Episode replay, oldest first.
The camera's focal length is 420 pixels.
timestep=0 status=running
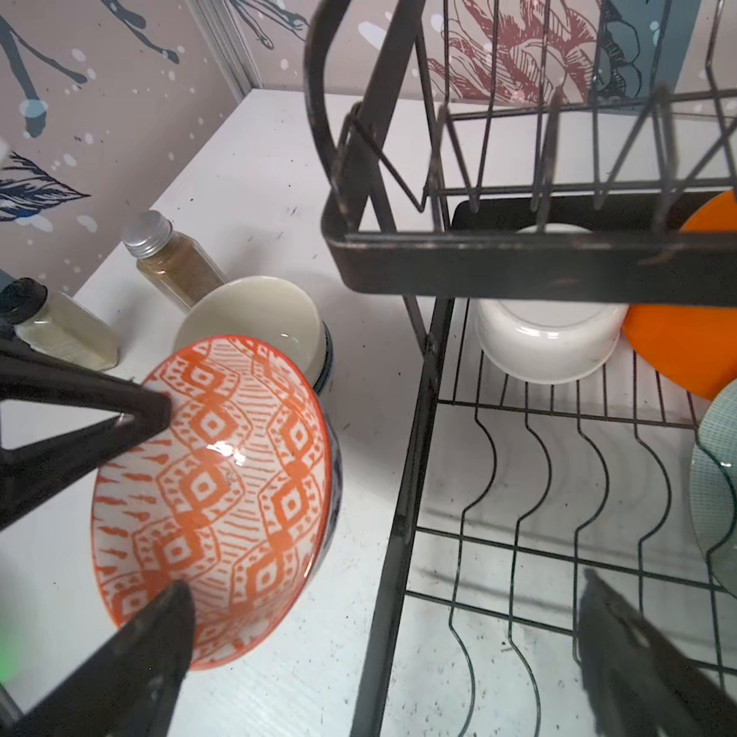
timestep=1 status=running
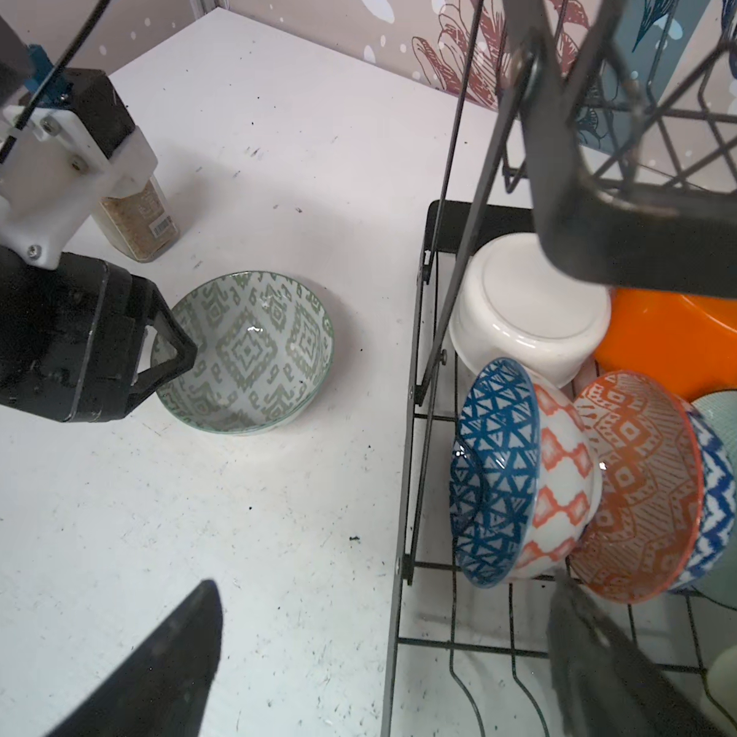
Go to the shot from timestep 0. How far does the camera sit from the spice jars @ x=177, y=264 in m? About 0.382 metres from the camera.
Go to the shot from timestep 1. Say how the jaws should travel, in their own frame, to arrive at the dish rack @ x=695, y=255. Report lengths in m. Travel 0.055 metres to the right, 0.071 metres up and 0.010 metres forward.
